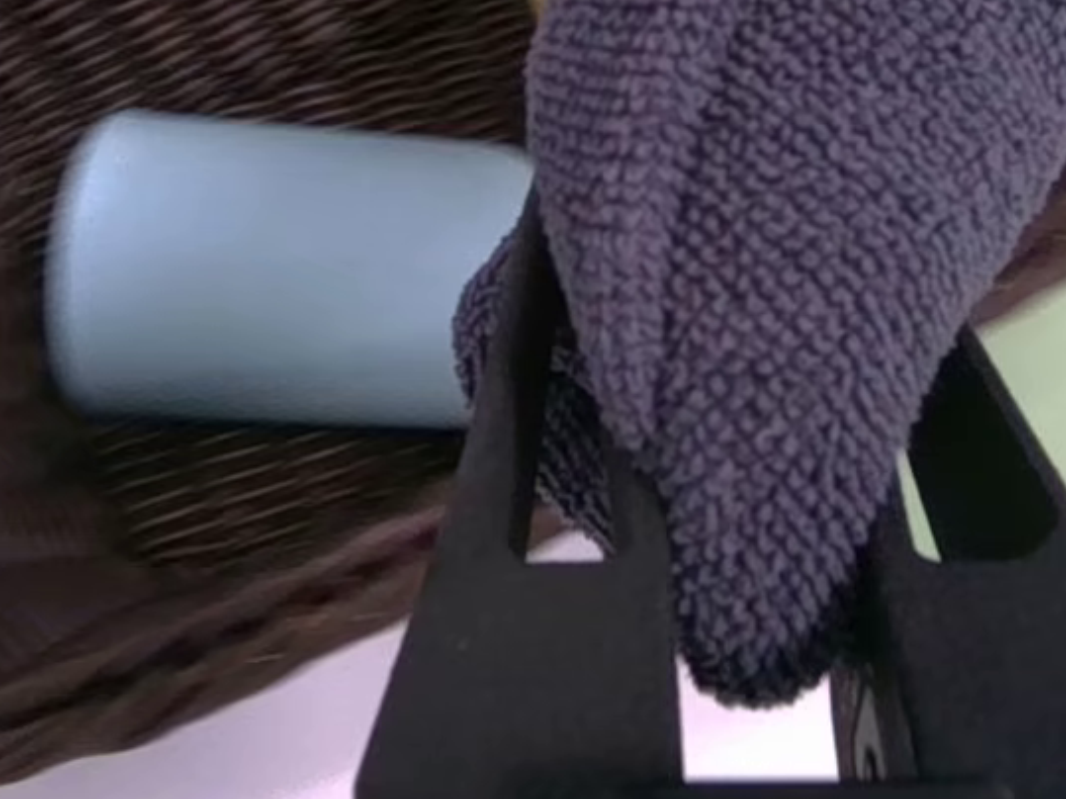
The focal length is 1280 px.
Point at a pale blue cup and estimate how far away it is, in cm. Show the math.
Pixel: (264, 246)
Opposite edges: (270, 421), (297, 128)
Apparent size = √((297 − 270)² + (421 − 128)²) = 294 px
Real size ≈ 6.6 cm
Distance from the camera = focal length × real size ÷ apparent size = 1280 × 6.6 ÷ 294 = 28.7 cm
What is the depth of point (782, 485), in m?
0.088
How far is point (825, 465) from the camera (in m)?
0.088
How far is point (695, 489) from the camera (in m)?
0.089
